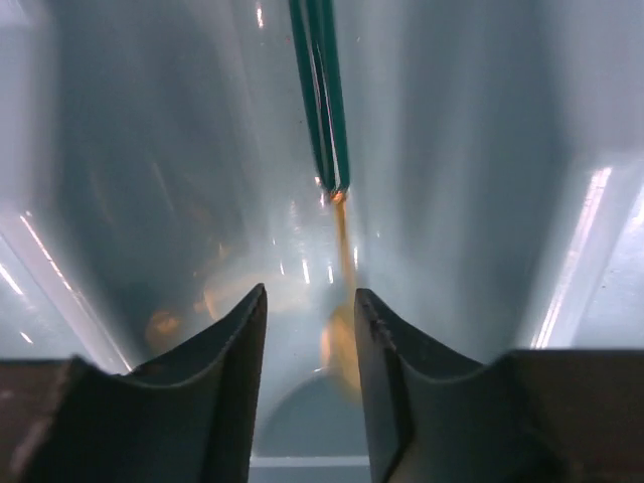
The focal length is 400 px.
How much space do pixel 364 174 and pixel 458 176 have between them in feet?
0.115

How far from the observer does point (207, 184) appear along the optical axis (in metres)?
0.149

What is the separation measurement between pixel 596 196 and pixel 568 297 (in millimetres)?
53

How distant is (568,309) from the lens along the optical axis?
181 mm

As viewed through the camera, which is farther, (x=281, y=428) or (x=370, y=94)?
(x=281, y=428)

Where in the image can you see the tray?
[151,151]

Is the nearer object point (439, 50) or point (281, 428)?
point (439, 50)

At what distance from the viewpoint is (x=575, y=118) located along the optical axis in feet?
0.410

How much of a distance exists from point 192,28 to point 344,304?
13.0cm

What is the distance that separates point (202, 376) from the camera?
0.066 m

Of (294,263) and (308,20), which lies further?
(294,263)

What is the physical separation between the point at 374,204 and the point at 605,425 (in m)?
0.130

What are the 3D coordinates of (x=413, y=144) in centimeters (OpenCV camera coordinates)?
(3.3, -3.6, 14.3)

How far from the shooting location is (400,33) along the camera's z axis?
0.401 ft

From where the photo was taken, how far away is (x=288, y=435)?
0.208 metres

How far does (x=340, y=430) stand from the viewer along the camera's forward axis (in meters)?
0.207

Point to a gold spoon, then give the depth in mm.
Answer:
(342, 236), 169 mm

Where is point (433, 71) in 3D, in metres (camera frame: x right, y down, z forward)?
(0.036, -0.056, 0.129)

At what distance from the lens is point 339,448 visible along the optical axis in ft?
0.665
